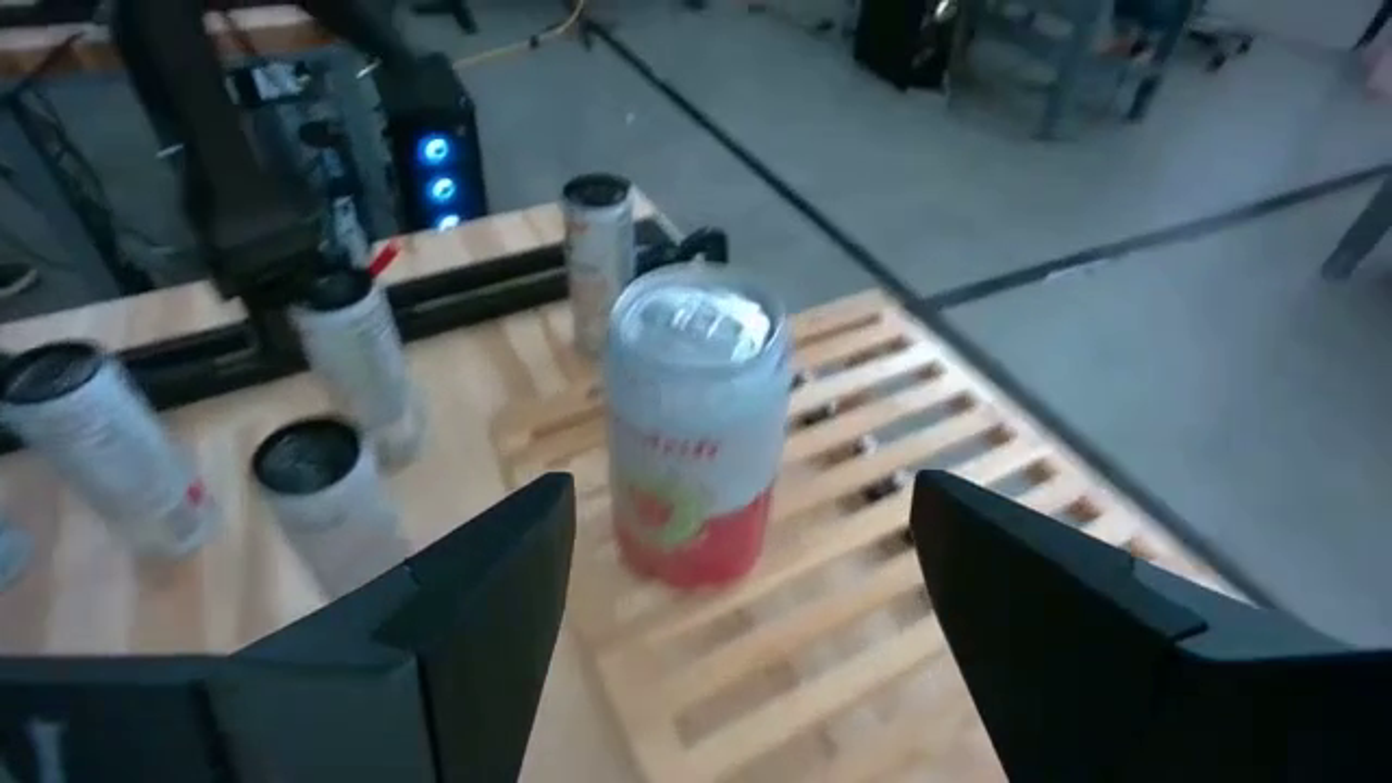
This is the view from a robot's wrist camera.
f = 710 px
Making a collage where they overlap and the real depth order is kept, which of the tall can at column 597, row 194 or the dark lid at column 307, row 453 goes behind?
the tall can
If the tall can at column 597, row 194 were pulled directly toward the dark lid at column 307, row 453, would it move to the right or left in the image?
left
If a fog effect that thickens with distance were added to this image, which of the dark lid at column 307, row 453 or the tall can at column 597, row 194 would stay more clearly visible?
the dark lid
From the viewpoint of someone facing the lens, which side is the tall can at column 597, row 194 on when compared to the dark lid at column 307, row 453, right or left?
left
